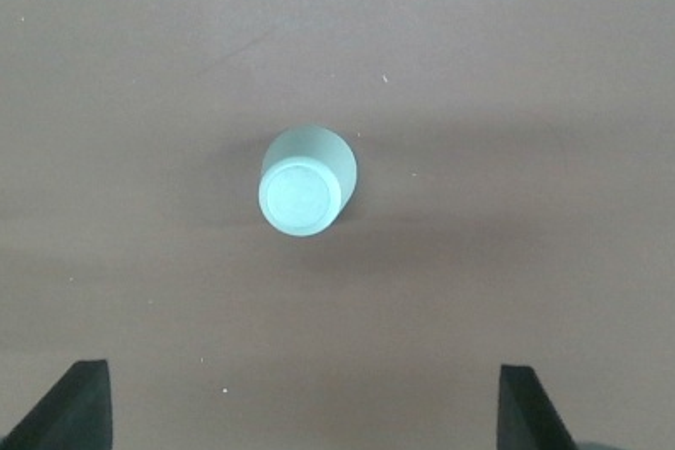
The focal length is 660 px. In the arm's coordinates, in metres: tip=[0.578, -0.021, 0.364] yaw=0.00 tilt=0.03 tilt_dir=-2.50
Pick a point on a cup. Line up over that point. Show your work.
Cup: pixel (307, 183)
Where the gripper would land: (348, 158)
Offset right in the image ≈ -0.026 m
Offset up in the image ≈ -0.006 m
Image right, in the arm's axes = (cos(yaw), sin(yaw)) = (cos(0.00), sin(0.00)) = (1.000, 0.000)
Image up, in the arm's axes = (-sin(yaw), cos(yaw)) = (0.000, 1.000)
Move = offset right × image right + offset up × image up = -0.026 × (1.000, 0.000) + (-0.006) × (0.000, 1.000) = (-0.026, -0.006) m
Goal = tip + move = (0.578, -0.021) + (-0.026, -0.006) = (0.552, -0.027) m
Length of the move = √((-0.026)² + (-0.006)²) = 0.027 m
Lined up before moving (within 0.02 m)? 0.027 ≥ 0.02, so no
